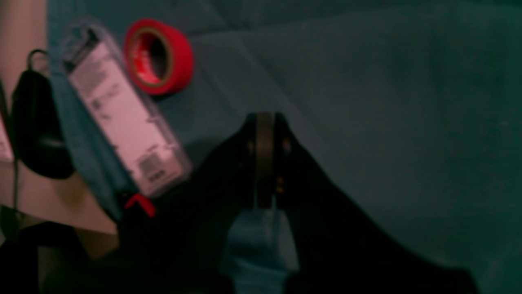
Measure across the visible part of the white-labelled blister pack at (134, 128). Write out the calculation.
Actual span ≈ 13.1 cm
Edge pixels: (78, 41), (172, 187)
Apparent span = √((172 - 78)² + (187 - 41)²) = 174 px
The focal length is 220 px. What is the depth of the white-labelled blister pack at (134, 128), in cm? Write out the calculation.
Depth = focal length · actual span / apparent span = 220 · 13.1 / 174 = 16.6 cm
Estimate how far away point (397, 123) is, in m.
0.119
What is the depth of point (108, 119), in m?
0.170
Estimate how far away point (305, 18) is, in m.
0.123
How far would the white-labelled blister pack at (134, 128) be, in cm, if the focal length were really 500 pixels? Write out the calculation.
Depth = focal length · actual span / apparent span = 500 · 13.1 / 174 = 37.6 cm
